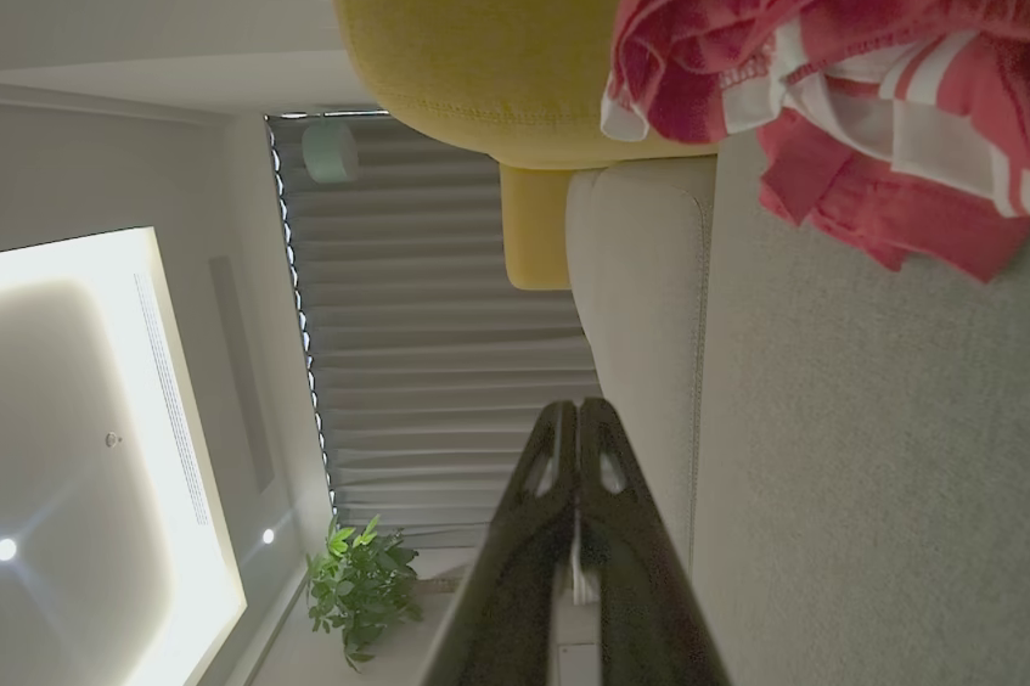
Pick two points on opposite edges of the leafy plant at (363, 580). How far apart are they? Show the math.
Physical span ≈ 71.6 cm
Endpoints: (312, 623), (404, 547)
Apparent span = sqrt((404 - 312)^2 + (623 - 547)^2) = 119 px
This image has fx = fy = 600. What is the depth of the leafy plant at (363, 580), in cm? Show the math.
Depth = focal length * physical span / apparent span = 600 * 71.6 / 119 = 361.0 cm
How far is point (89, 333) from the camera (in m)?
2.63
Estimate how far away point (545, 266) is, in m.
3.04
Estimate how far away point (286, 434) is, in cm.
420.3
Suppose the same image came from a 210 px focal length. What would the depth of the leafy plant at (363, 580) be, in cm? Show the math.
Depth = focal length * physical span / apparent span = 210 * 71.6 / 119 = 126.4 cm
